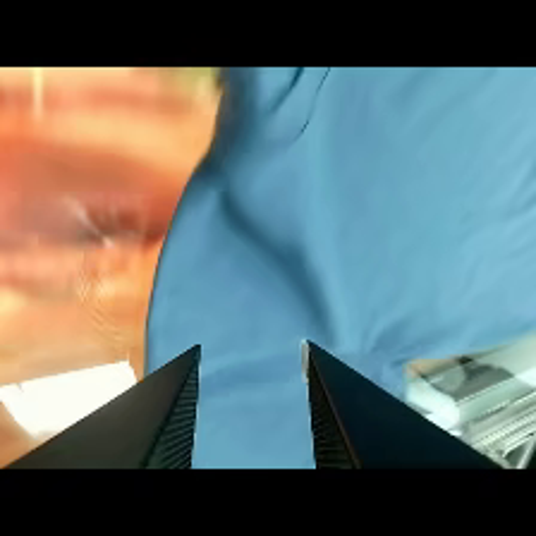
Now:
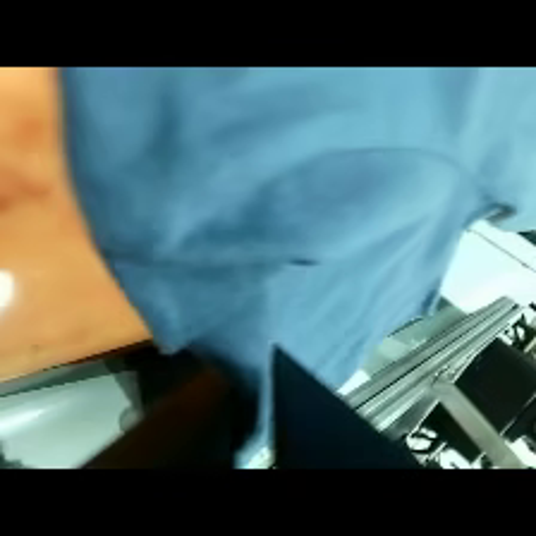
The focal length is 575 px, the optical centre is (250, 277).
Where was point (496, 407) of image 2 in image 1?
out of view
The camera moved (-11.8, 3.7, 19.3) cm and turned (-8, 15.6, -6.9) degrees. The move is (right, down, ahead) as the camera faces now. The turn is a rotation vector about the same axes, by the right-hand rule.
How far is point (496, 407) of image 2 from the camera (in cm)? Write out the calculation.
Match in image 1: out of view, so can't triangulate
Depth ≈ 62.8 cm
